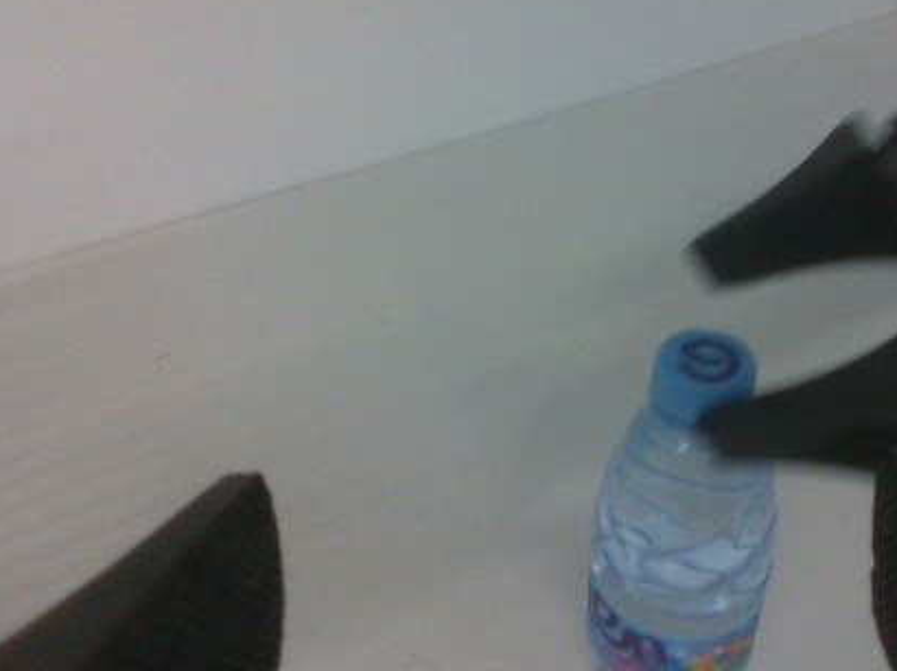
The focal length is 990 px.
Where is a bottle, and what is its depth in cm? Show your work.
Pixel: (683, 505)
Edges: (601, 495), (773, 510)
Span in pixels = √((773 - 601)² + (510 - 495)²) = 173 px
Actual span ≈ 5.8 cm
Depth = focal length × actual span / span in pixels = 990 × 5.8 / 173 = 33.2 cm
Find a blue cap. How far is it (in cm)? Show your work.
Pixel: (703, 366)
Edges: (651, 397), (746, 348)
Span in pixels = √((746 - 651)² + (397 - 348)²) = 107 px
Actual span ≈ 3.3 cm
Depth = focal length × actual span / span in pixels = 990 × 3.3 / 107 = 30.5 cm
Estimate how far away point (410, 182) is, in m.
0.68
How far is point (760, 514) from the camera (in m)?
0.33
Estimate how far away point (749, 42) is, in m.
0.79
